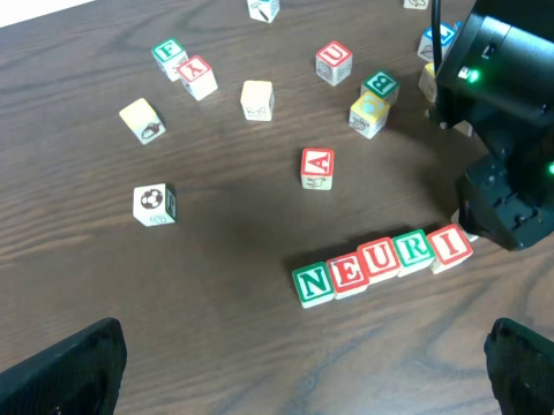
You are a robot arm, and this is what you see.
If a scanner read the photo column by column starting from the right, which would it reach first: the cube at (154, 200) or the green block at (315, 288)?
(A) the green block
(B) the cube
A
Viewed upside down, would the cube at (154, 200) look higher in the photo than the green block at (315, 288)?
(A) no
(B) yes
A
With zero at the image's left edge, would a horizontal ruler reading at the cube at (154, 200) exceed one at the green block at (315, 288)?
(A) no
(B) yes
A
